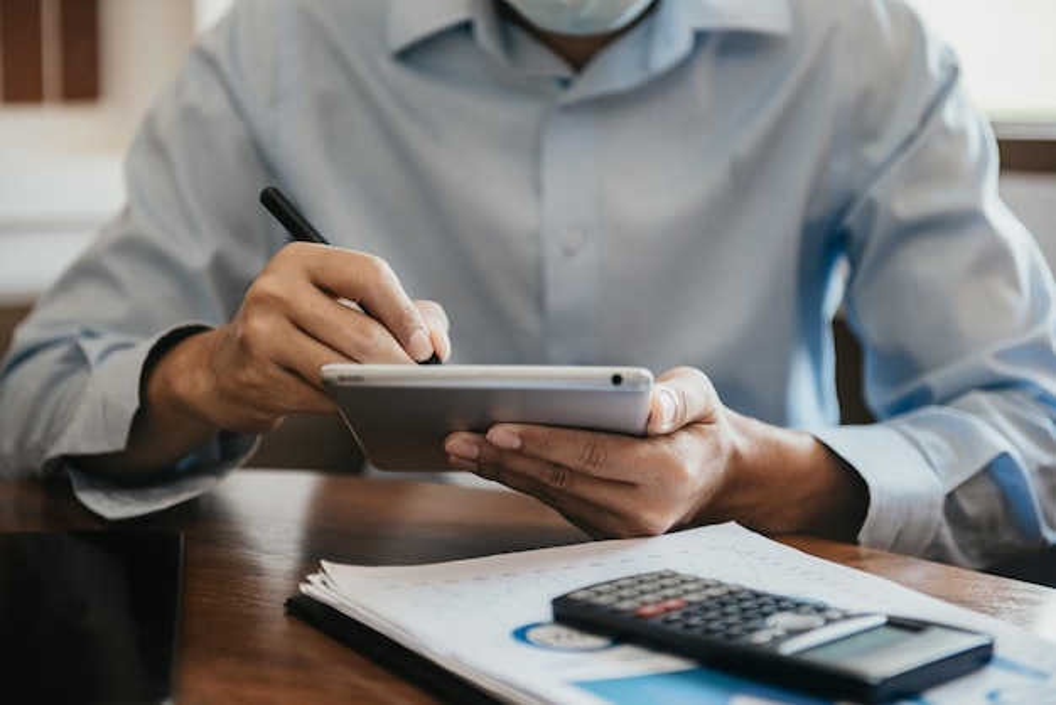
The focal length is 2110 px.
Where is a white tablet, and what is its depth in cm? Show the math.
Location: (474, 402)
Opposite edges: (339, 409), (646, 395)
Size in pixels = √((646 − 339)² + (409 − 395)²) = 307 px
Real size ≈ 12.3 cm
Distance from the camera = focal length × real size / size in pixels = 2110 × 12.3 / 307 = 84.5 cm
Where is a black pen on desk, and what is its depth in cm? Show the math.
Location: (301, 228)
Opposite edges: (264, 189), (439, 363)
Size in pixels = √((439 − 264)² + (363 − 189)²) = 247 px
Real size ≈ 12.1 cm
Distance from the camera = focal length × real size / size in pixels = 2110 × 12.1 / 247 = 103.4 cm
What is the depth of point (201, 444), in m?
1.04
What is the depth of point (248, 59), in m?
1.26
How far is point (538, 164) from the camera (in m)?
1.21
